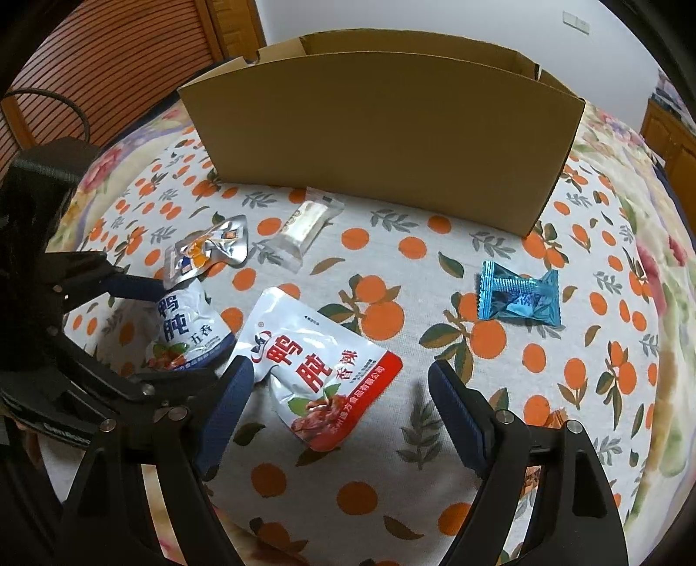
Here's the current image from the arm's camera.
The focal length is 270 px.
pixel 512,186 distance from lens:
14.4 centimeters
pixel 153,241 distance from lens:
22.9 centimeters
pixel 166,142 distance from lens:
37.7 centimeters
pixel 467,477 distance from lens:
10.3 centimeters
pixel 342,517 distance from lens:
10.1 centimeters
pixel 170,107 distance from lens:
45.2 centimeters
